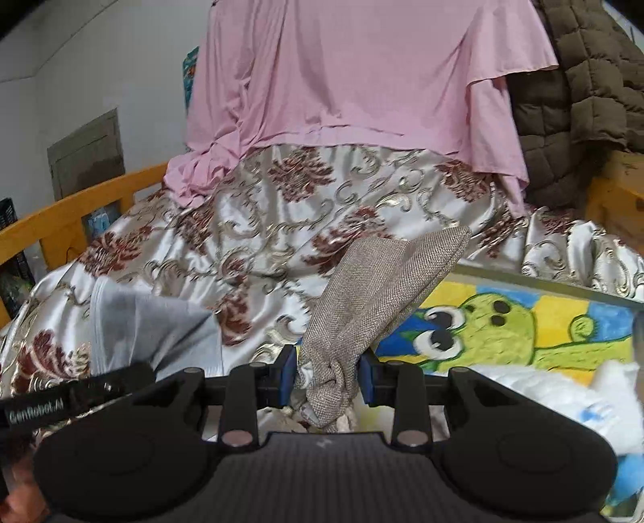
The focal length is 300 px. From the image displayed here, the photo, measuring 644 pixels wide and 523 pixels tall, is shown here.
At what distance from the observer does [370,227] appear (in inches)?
19.23

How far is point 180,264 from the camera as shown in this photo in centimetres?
44.6

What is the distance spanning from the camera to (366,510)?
0.037 meters

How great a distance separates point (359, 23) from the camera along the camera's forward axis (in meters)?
0.692

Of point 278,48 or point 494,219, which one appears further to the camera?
point 278,48

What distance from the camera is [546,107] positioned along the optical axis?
453mm

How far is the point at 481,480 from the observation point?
3.9cm

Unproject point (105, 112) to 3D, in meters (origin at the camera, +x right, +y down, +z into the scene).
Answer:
(-1.162, -0.883, 1.063)

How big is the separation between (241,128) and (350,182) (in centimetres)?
52.5

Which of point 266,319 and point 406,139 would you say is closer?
point 266,319

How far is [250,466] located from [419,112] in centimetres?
95.9

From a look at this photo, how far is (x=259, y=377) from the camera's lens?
0.093 meters

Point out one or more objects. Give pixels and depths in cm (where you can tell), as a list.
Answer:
- brown quilted jacket (571, 92)
- pink garment (362, 68): 75.2 cm
- beige woven pouch (373, 298)
- yellow wooden rail (67, 220)

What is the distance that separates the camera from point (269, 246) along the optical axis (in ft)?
1.633

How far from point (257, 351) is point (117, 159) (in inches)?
58.80

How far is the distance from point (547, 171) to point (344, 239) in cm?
47.7

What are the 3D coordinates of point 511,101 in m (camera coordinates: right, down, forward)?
(0.445, -0.426, 0.515)

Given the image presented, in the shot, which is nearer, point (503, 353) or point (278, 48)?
point (503, 353)
